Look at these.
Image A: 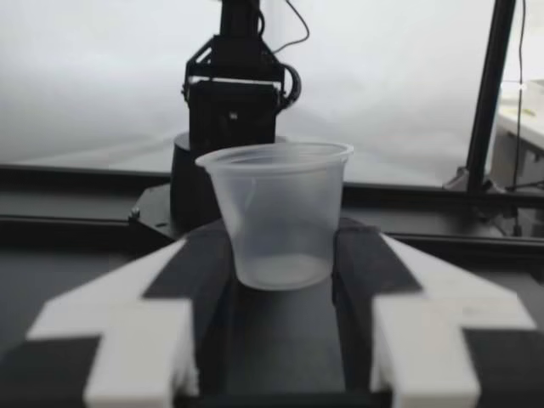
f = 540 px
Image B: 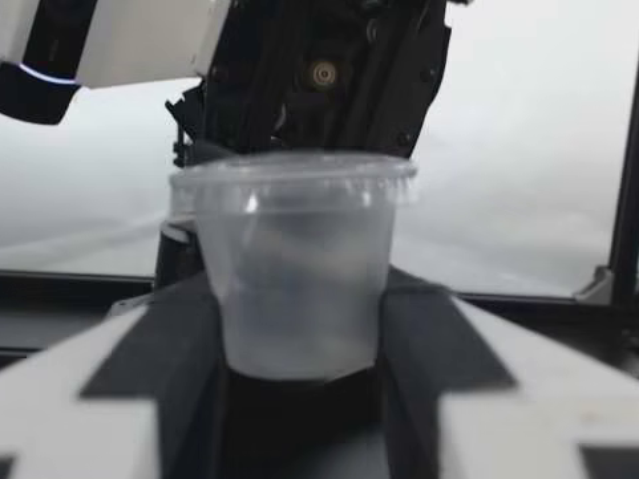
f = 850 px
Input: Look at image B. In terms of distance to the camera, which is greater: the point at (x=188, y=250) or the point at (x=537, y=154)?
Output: Looks like the point at (x=537, y=154).
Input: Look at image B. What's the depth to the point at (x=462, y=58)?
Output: It's 79.0 cm away.
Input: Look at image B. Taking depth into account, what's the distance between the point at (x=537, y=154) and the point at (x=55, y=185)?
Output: About 46.8 cm apart.
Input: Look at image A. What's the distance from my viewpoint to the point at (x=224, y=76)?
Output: I'd estimate 52.0 cm.
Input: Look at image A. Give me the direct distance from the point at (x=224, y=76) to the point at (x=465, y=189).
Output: ~38.3 cm
